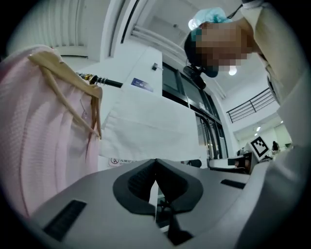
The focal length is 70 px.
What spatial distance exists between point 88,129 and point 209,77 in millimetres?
4903

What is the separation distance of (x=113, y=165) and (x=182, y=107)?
635 millimetres

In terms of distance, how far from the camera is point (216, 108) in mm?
3341

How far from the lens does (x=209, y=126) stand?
481 millimetres

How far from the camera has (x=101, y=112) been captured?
1.832ft

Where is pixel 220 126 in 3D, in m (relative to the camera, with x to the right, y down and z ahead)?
(3.111, 0.172, 2.853)

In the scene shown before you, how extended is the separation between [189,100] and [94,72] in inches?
84.35

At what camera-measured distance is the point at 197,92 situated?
132.99 inches

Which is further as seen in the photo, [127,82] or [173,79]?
[173,79]

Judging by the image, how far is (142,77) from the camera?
3.201ft

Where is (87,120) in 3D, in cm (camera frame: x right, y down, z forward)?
(-23.4, -0.8, 20.5)

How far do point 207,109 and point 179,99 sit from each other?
2132 mm

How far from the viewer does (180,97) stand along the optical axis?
5.740 ft

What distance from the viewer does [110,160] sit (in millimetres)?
484

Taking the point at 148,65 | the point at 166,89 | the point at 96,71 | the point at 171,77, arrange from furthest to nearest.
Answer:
the point at 171,77 > the point at 166,89 > the point at 148,65 > the point at 96,71

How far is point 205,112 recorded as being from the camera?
2206 millimetres

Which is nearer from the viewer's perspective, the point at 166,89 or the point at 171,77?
the point at 166,89
